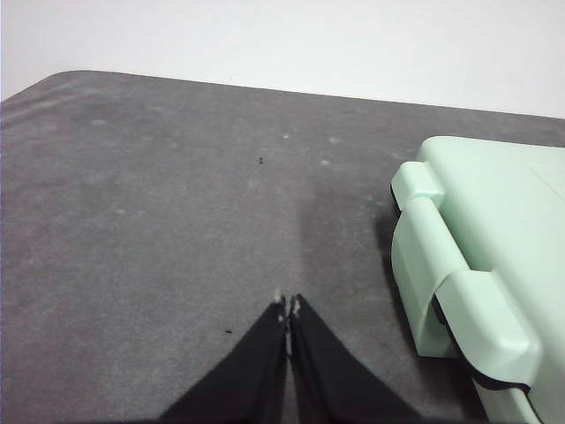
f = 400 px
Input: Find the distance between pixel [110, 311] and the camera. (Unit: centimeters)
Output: 25.8 cm
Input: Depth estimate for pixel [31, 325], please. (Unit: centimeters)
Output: 24.3 cm
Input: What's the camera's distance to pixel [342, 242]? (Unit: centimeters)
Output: 34.3 cm
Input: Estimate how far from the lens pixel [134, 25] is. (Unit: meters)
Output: 0.624 m
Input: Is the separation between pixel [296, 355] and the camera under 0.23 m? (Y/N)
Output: Y
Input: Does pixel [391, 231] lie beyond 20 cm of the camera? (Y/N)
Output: Y
